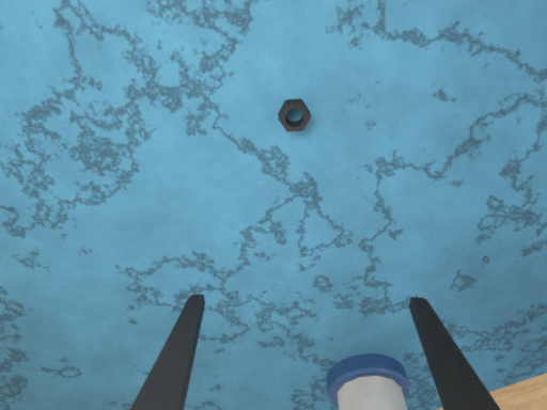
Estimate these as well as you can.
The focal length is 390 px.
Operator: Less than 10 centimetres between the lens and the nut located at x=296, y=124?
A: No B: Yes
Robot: A
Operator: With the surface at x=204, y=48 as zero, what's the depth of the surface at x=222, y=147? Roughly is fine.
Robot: 4 centimetres.
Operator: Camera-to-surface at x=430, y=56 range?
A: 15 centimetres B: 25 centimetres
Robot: B
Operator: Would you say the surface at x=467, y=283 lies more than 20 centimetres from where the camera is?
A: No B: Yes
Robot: B
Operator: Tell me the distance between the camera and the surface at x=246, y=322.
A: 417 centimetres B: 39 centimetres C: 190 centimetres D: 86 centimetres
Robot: B
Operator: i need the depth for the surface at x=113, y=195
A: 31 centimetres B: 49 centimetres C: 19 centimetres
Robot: A
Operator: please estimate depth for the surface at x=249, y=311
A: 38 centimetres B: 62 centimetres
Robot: A
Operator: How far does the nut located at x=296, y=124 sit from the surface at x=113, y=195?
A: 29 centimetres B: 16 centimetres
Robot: B
